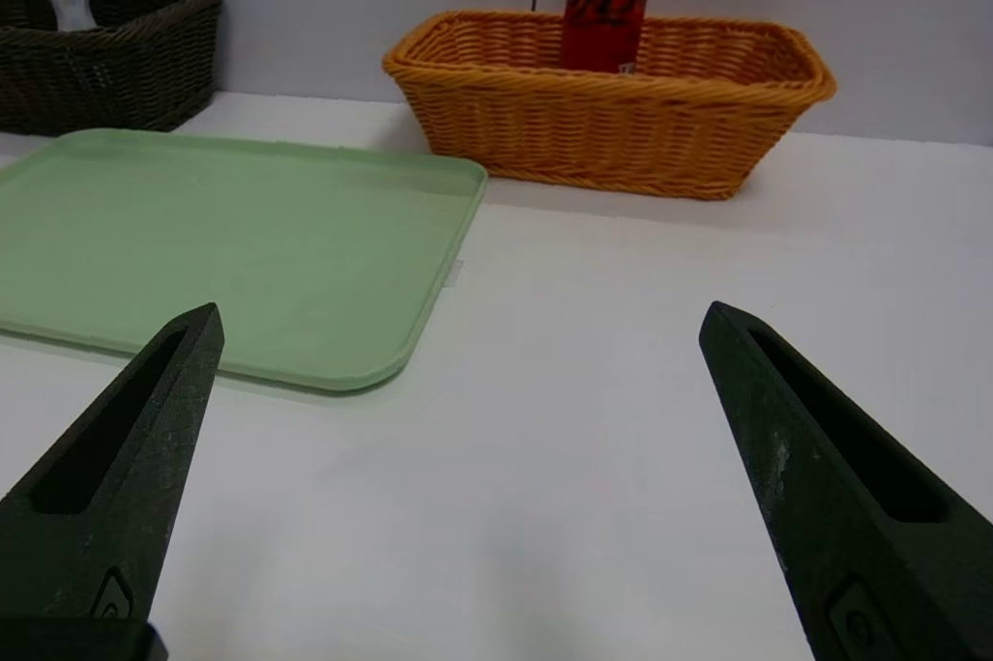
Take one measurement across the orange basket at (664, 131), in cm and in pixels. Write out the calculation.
Real span ≈ 25.3 cm
Opposite edges: (406, 98), (803, 112)
Span in pixels = √((803 - 406)² + (112 - 98)²) = 397 px
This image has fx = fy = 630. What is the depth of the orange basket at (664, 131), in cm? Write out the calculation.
Depth = focal length · real span / span in pixels = 630 · 25.3 / 397 = 40.1 cm
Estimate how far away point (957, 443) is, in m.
0.26
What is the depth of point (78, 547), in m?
0.07
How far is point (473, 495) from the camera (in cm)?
24.9
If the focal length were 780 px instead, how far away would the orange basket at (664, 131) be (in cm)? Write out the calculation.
Depth = focal length · real span / span in pixels = 780 · 25.3 / 397 = 49.7 cm
